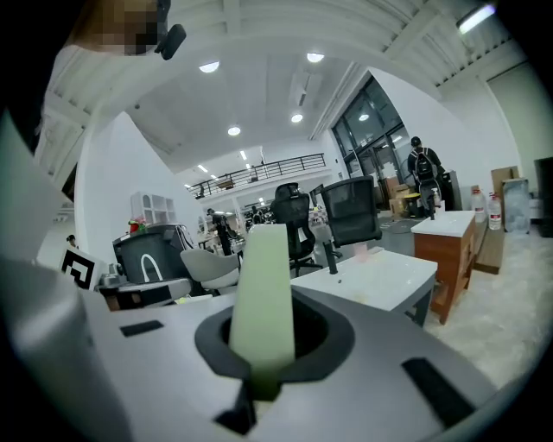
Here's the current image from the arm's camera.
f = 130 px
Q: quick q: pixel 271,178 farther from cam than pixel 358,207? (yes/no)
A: Yes
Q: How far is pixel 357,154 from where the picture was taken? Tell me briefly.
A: It's roughly 4.59 meters from the lens.
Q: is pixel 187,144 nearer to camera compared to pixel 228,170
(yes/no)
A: Yes
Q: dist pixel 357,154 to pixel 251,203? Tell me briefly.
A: It comes to 5.53 meters.
